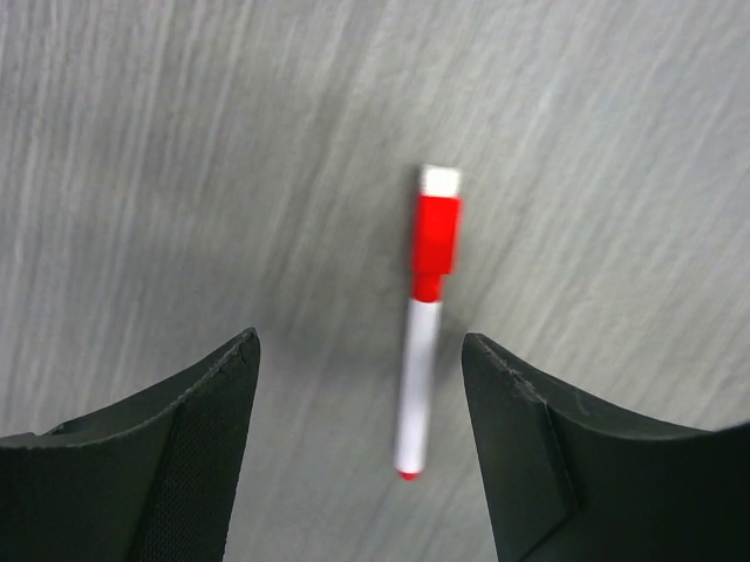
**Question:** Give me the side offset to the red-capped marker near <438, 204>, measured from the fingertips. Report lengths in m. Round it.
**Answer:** About 0.02 m right.

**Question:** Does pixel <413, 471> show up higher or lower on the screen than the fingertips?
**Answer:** In the frame, pixel <413, 471> appears lower than the fingertips.

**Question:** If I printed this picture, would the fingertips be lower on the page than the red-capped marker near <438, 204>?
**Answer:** Yes.

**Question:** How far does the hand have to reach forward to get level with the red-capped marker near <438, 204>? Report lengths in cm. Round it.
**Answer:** I'd say 2 cm.

